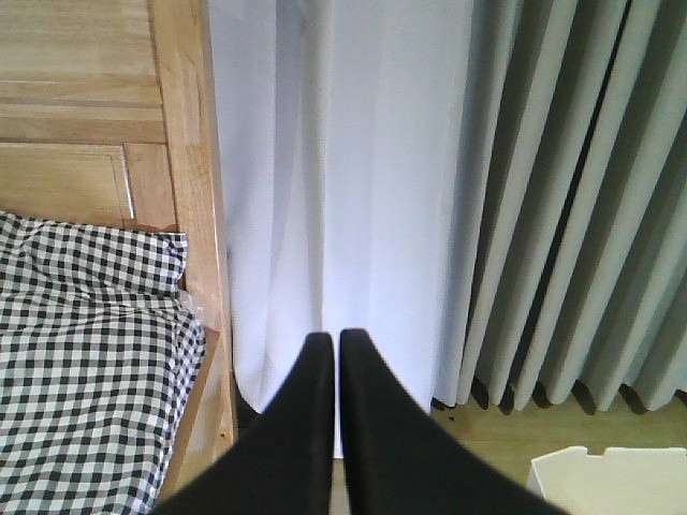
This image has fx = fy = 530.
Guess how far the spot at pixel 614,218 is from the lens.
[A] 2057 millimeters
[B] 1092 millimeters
B
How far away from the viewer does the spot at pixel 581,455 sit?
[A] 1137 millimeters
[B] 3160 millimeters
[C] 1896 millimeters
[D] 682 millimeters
D
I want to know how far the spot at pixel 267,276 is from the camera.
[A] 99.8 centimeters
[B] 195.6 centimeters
A
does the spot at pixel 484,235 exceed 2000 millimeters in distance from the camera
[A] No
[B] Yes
A
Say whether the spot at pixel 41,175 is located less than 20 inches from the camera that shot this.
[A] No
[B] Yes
A
